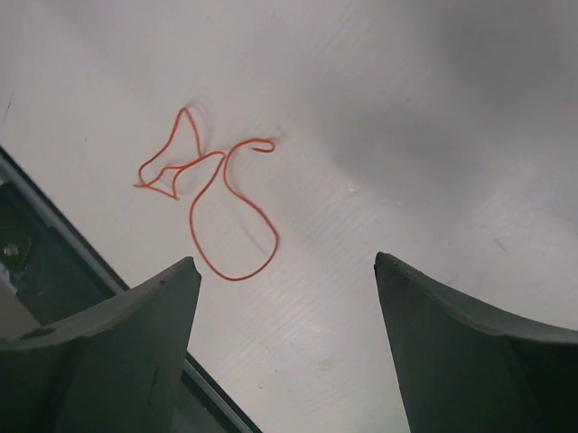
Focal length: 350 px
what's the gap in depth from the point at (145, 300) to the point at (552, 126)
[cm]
7.1 cm
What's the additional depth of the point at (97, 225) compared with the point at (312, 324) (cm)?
5.8 cm
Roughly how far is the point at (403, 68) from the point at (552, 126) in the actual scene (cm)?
7.7 cm
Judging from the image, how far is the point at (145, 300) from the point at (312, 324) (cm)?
18.5 cm
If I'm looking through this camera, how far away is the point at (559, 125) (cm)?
16.6 cm
